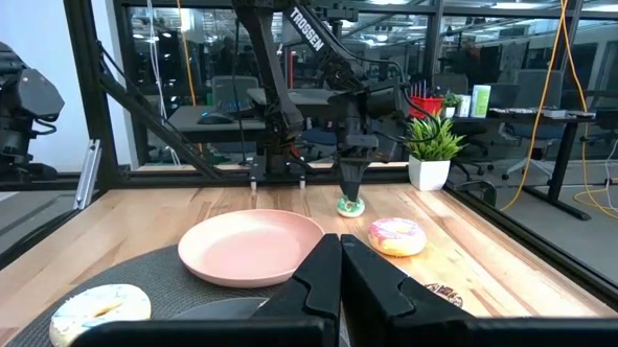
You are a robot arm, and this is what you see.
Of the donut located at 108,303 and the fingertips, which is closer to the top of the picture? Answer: The fingertips are closer to the top edge than the donut located at 108,303.
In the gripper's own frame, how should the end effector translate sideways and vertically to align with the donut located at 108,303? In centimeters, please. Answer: The alignment correction needed for the donut located at 108,303 in the gripper's frame is 20.8 cm to the left and 16.6 cm down.
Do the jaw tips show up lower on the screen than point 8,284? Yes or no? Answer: No.
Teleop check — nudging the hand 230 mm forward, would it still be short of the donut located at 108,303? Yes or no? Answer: no
